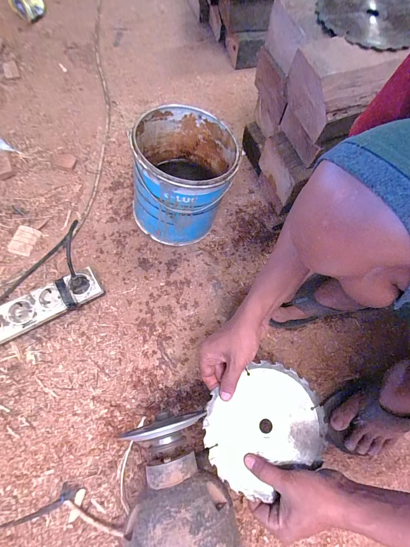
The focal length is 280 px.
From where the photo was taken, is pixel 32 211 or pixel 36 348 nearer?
pixel 36 348

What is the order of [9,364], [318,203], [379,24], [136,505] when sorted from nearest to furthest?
1. [318,203]
2. [136,505]
3. [379,24]
4. [9,364]

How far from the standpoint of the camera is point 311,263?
23.7 cm

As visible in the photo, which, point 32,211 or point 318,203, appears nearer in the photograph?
point 318,203

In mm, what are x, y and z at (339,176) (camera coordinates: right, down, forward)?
(90, -65, 186)

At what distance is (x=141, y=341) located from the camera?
0.57m

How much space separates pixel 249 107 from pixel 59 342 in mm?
785

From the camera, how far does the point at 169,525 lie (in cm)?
31.0

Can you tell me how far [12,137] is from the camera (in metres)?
0.76

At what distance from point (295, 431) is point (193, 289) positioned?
1.047ft

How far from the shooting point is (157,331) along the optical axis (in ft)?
1.88

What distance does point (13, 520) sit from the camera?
0.46m

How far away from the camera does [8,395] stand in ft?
1.72

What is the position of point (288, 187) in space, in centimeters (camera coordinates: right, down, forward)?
(16.9, -17.1, 56.3)

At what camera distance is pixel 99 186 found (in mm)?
707

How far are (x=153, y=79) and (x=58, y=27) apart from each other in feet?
1.24

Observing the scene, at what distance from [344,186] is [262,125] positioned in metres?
0.57

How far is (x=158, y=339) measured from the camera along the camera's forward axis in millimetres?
569

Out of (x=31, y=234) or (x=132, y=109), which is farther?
(x=132, y=109)

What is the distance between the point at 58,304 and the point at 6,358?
5.36 inches

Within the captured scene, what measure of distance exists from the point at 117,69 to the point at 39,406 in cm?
91.6

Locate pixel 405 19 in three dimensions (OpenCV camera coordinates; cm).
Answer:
(32.8, -41.3, 45.2)

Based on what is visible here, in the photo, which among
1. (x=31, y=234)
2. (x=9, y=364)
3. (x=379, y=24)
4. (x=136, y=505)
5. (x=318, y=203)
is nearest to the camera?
(x=318, y=203)
